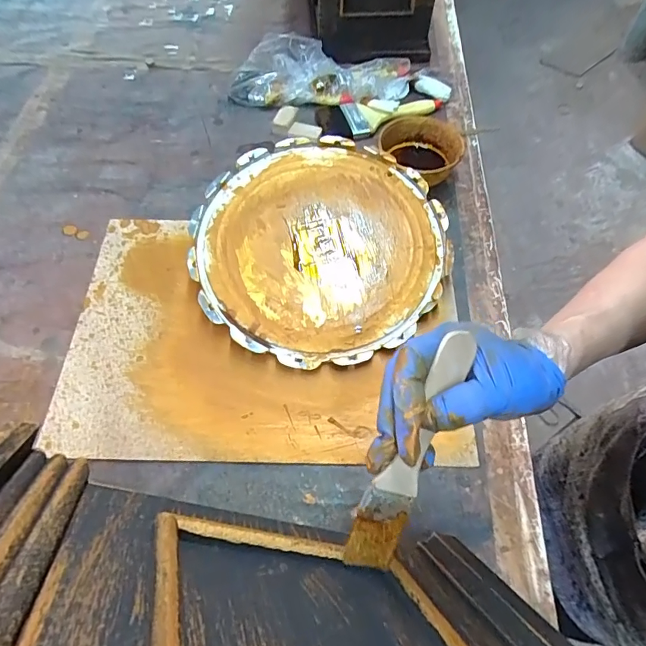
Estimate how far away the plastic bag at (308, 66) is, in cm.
72.2
